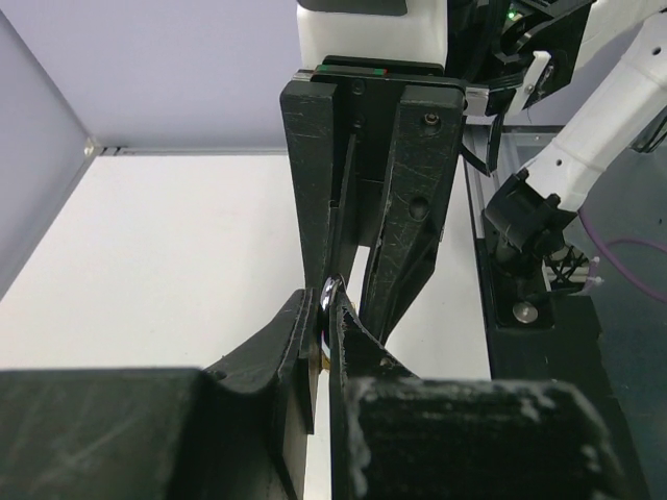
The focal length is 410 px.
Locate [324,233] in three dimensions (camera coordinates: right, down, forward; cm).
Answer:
(-0.6, -0.9, 17.7)

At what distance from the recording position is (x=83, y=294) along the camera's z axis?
0.598 m

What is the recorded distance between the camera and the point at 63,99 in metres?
0.763

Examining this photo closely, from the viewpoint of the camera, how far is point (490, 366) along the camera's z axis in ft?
1.618

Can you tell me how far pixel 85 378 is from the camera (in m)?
0.034

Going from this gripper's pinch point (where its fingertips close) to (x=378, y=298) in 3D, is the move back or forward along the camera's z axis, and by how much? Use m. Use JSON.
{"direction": "forward", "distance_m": 0.025}

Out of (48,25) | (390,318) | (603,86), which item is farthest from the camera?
(48,25)

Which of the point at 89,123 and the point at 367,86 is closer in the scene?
the point at 367,86

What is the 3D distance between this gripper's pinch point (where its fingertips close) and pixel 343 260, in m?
0.037

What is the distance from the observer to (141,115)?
0.781 metres

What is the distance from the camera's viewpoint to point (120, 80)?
722 millimetres

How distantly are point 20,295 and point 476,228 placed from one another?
2.275 feet

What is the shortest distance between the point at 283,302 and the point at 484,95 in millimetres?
447

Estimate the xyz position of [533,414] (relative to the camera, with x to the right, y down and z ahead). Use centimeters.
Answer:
(1.5, 1.3, 3.2)

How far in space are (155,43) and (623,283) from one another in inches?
31.11

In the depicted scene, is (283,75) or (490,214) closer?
(490,214)

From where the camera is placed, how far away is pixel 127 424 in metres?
0.032

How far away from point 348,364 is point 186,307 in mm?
538

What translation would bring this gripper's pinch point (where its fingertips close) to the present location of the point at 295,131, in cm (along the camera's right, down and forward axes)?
(-1.3, -6.6, 1.6)

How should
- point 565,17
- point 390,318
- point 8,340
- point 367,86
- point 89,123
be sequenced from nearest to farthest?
1. point 367,86
2. point 390,318
3. point 565,17
4. point 8,340
5. point 89,123

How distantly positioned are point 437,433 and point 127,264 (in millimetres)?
681

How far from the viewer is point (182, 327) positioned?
0.554m

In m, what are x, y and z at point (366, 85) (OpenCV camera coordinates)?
(0.011, -0.065, 0.156)

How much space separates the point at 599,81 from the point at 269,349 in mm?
757

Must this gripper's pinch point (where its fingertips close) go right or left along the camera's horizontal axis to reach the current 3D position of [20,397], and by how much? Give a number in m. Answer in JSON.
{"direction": "left", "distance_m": 0.022}

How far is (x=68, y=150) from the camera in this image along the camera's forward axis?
782 millimetres

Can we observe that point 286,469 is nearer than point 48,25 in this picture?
Yes
